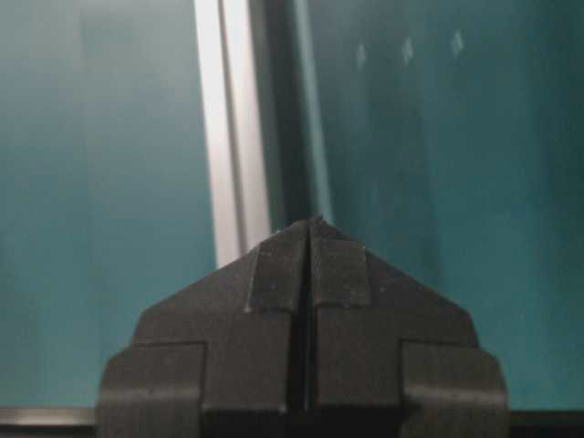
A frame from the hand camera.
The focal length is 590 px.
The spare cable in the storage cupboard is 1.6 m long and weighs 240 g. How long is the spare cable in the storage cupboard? The spare cable is 1.6 m long.
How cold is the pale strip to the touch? I can't tell from a photo.
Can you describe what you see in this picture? Dark, blocky gripper fingers point toward a blurry teal background with a pale strip running up it and a few small bright spots near the top.
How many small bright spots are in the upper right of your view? Three.
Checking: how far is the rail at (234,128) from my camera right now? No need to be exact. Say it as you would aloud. three hundred fifty-three millimetres
